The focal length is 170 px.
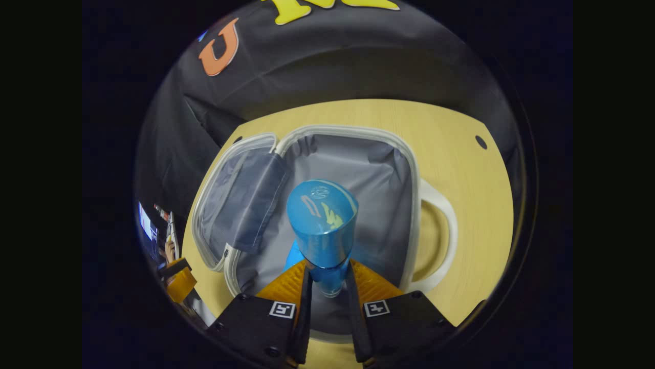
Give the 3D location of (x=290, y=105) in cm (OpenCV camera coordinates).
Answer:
(-15.8, -37.5, 55.5)

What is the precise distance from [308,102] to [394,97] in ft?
1.02

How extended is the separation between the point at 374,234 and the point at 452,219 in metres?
0.11

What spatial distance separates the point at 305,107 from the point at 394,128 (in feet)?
1.17

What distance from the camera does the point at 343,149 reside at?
0.837ft

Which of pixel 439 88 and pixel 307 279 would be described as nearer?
pixel 307 279

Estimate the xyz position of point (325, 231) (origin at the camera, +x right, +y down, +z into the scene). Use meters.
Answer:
(-0.002, 0.022, 0.070)

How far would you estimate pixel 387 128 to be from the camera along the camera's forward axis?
13.97 inches

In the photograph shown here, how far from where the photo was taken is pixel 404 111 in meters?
0.38

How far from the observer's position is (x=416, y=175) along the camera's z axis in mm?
158

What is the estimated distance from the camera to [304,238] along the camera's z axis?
7.4cm

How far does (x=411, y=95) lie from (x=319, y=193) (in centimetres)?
51.5

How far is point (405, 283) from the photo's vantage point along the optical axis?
0.370 ft

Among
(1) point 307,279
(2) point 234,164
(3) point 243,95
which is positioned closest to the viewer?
(1) point 307,279

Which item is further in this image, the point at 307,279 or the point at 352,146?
the point at 352,146

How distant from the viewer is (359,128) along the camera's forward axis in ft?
0.69

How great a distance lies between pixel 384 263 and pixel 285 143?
0.25 m

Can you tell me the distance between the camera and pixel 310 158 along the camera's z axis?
0.29 meters

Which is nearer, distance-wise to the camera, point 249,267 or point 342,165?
point 249,267

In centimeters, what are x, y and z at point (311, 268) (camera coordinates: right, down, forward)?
(-1.3, 6.6, 10.3)

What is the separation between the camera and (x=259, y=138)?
13.57 inches

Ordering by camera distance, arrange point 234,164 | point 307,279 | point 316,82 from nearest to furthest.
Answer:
point 307,279 < point 234,164 < point 316,82

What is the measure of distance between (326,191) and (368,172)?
0.19 metres
